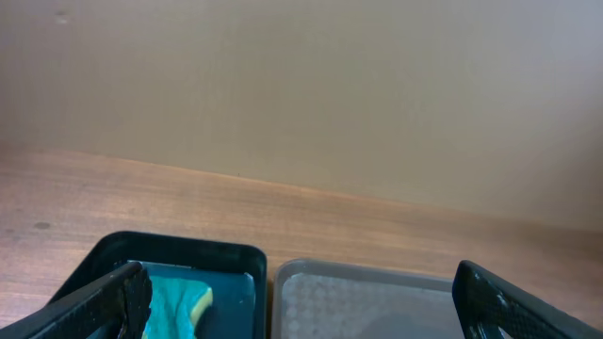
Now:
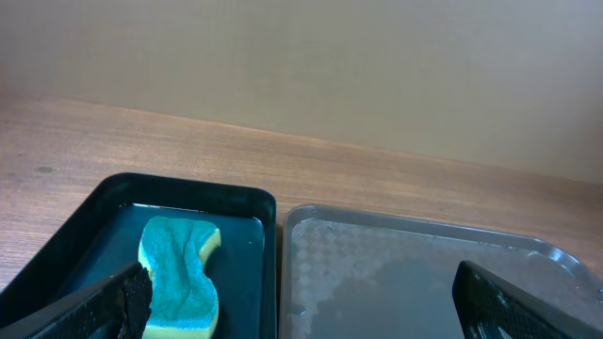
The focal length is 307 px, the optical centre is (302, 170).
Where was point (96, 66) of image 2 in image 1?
[99, 121]
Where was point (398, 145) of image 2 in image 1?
[387, 194]
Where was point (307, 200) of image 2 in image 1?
[298, 253]
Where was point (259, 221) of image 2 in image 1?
[251, 278]
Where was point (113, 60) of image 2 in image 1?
[116, 116]
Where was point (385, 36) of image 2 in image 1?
[371, 95]
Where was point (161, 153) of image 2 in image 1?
[157, 207]
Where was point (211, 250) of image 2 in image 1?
[202, 310]
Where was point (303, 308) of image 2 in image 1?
out of view
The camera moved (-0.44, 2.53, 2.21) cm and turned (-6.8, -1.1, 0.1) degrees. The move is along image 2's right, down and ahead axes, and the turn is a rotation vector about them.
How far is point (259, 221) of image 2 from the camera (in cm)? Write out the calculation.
In image 1: (251, 278)
Lens distortion: small
With the camera's turn undone = (251, 278) rotated by (6.8, 1.1, -0.1) degrees = (259, 238)
Shift in y = 238 - 221 = 17 px
Pixels from centre = 238 - 170 = 68 px
Depth = (focal length × move down - pixels from centre × move ahead) / shift = (307 × 2.53 - 68 × 2.21) / 17 = (776.71 - 150.28) / 17 = 626.43 / 17 = 36.8 cm
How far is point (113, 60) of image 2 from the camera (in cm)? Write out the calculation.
In image 1: (116, 116)
Lens distortion: small
With the camera's turn undone = (116, 116) rotated by (6.8, 1.1, -0.1) degrees = (119, 79)
Shift in y = 79 - 60 = 19 px
Pixels from centre = 79 - 170 = -91 px
Depth = (focal length × move down - pixels from centre × move ahead) / shift = (307 × 2.53 - (-91) × 2.21) / 19 = (776.71 - (-201.11)) / 19 = 977.82 / 19 = 51.5 cm
